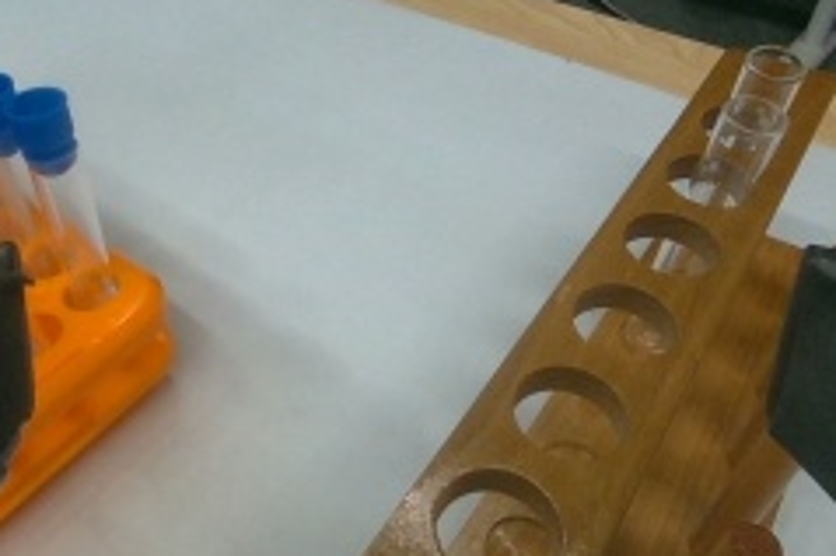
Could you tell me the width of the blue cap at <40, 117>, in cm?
1.4 centimeters wide.
